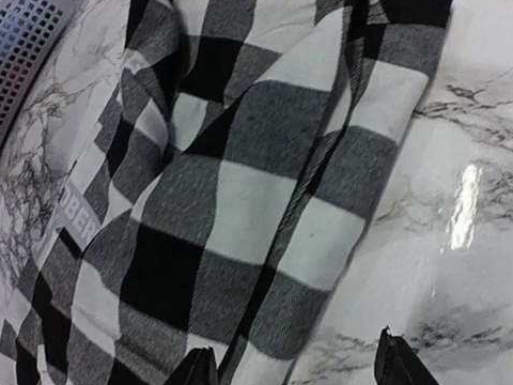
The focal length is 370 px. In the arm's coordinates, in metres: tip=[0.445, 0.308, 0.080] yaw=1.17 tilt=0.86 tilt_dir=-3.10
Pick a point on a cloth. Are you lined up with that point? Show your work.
Cloth: at (219, 200)
Where the gripper would land if lowered straight down: (354, 336)
Gap right in the image ≈ -0.044 m
Gap up in the image ≈ 0.060 m
Image right, in the arm's axes = (cos(yaw), sin(yaw)) = (cos(1.17), sin(1.17)) = (0.390, 0.921)
Image up, in the arm's axes = (-sin(yaw), cos(yaw)) = (-0.921, 0.390)
Move = gap right · image right + gap up · image up = -0.044 · (0.390, 0.921) + 0.060 · (-0.921, 0.390) = (-0.072, -0.017) m
Goal = tip + move = (0.445, 0.308) + (-0.072, -0.017) = (0.373, 0.291) m
Distance to move = √((-0.072)² + (-0.017)²) = 0.074 m
Lined up (within 0.02 m)? 0.074 ≥ 0.02, so no
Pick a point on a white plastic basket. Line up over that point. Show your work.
White plastic basket: at (21, 11)
Where the gripper would land if lowered straight down: (354, 336)
Gap right in the image ≈ -0.314 m
Gap up in the image ≈ 0.294 m
Image right, in the arm's axes = (cos(yaw), sin(yaw)) = (cos(1.17), sin(1.17)) = (0.390, 0.921)
Image up, in the arm's axes = (-sin(yaw), cos(yaw)) = (-0.921, 0.390)
Move = gap right · image right + gap up · image up = -0.314 · (0.390, 0.921) + 0.294 · (-0.921, 0.390) = (-0.393, -0.175) m
Goal = tip + move = (0.445, 0.308) + (-0.393, -0.175) = (0.052, 0.133) m
Distance to move = √((-0.393)² + (-0.175)²) = 0.430 m
Lined up before the move (within 0.02 m)? 0.430 ≥ 0.02, so no
